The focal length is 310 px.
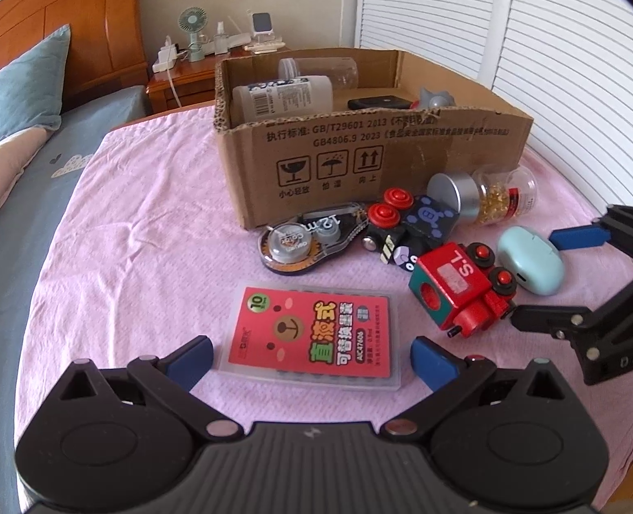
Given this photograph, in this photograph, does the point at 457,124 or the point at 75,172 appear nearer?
the point at 457,124

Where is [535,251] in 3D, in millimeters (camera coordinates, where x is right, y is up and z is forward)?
(151, 5, 170)

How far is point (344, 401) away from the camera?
0.13m

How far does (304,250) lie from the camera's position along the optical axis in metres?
0.18

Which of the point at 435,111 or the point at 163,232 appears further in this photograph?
the point at 163,232

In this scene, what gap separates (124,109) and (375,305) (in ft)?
2.66

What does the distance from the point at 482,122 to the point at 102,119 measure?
818 mm

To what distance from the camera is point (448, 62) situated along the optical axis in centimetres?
64.9

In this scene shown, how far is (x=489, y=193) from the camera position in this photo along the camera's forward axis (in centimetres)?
18.6

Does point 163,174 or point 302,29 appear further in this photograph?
point 302,29

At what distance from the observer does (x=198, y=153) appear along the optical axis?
274 mm

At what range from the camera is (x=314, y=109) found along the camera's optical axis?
254 mm

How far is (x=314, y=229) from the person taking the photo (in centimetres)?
18.7

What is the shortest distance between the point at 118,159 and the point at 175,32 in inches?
36.77

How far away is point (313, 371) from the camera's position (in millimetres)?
133

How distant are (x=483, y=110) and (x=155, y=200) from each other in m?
0.26

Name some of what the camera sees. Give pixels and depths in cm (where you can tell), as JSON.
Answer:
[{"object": "clear jar", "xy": [319, 71]}, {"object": "nightstand", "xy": [185, 75], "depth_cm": 69.0}, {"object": "correction tape", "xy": [303, 242], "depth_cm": 18.1}, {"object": "red toy train", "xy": [462, 287], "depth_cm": 14.4}, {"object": "cardboard box", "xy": [397, 156], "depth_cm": 18.7}, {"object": "white bottle", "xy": [283, 99], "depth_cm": 23.8}]

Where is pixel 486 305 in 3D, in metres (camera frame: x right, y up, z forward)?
(0.090, -0.025, 0.141)
